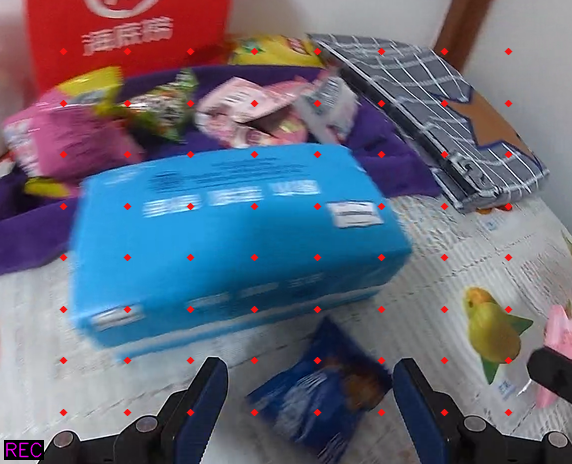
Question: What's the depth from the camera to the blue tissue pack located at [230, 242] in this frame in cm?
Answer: 12.2

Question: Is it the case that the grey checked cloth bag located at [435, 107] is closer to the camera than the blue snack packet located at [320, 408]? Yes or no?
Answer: no

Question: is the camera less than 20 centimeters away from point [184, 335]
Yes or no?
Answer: yes

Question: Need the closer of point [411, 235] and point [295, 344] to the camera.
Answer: point [295, 344]

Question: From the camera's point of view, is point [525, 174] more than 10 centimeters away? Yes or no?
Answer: yes

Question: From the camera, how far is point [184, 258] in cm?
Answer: 11.5

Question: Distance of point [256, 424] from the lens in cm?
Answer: 12.5

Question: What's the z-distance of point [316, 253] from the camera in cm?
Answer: 12.7

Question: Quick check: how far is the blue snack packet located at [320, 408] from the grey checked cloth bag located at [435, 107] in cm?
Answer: 40.6

